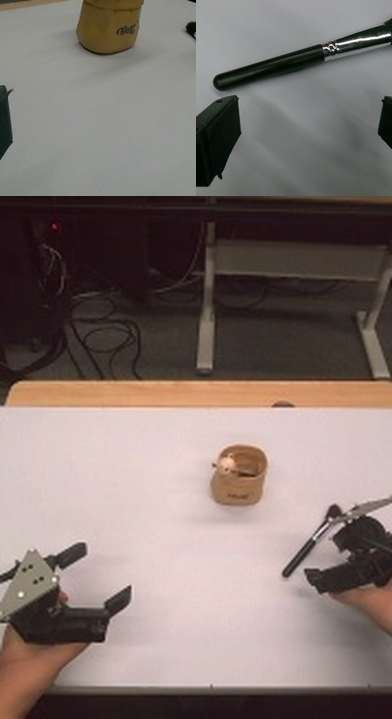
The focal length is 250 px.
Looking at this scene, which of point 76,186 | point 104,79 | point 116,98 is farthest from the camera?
point 104,79

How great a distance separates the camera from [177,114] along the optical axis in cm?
23.8

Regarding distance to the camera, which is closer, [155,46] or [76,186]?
[76,186]

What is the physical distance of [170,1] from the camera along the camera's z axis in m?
0.564

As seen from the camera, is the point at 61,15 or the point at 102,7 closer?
the point at 102,7

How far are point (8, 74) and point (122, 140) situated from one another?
144 mm

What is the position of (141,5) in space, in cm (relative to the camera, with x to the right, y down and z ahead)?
(5.5, -11.7, 30.8)

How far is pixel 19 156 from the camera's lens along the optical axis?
0.184 meters

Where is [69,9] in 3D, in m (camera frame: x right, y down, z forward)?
(-0.052, -0.165, 0.461)

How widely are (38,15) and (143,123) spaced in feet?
0.955

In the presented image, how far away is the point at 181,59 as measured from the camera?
0.331 m

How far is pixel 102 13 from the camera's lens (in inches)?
11.46

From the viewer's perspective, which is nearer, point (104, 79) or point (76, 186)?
point (76, 186)

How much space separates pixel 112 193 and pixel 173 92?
14.0 centimetres

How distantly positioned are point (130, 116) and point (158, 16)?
0.305m

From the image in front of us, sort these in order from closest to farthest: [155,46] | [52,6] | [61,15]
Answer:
1. [155,46]
2. [61,15]
3. [52,6]

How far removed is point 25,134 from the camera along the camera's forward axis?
0.202 meters

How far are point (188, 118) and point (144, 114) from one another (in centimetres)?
4.2

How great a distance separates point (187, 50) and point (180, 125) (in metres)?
0.170

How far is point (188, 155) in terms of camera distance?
19.9 cm

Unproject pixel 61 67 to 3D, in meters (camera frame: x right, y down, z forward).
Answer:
(-0.042, -0.036, 0.289)

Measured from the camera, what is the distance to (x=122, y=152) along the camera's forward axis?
195mm

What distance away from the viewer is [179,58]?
1.098ft
